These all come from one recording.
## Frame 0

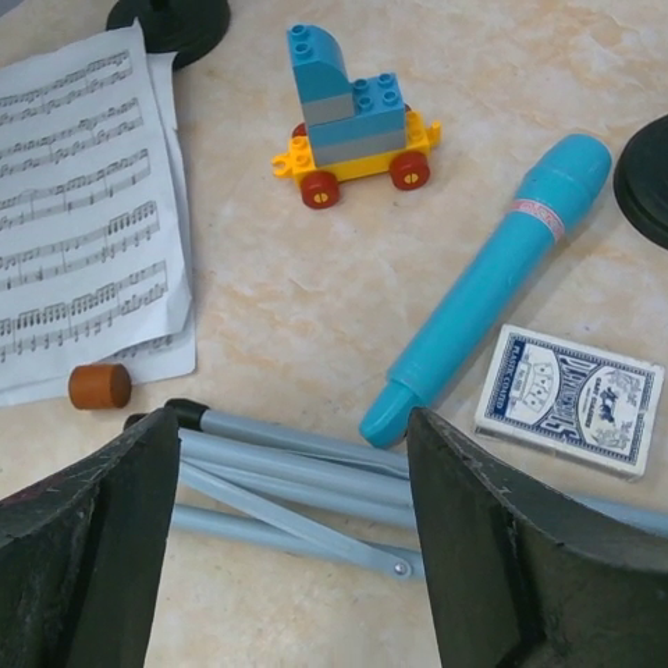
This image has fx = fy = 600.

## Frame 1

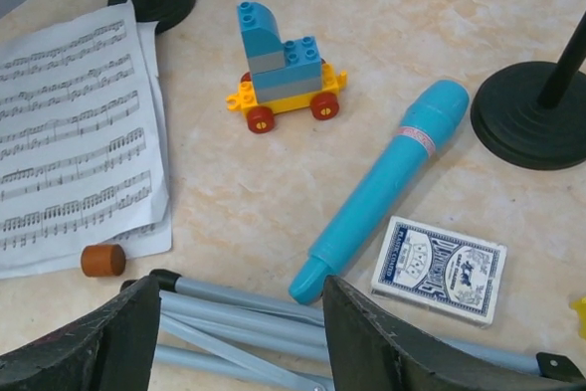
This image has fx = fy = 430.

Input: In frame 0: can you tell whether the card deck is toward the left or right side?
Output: right
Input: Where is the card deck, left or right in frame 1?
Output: right
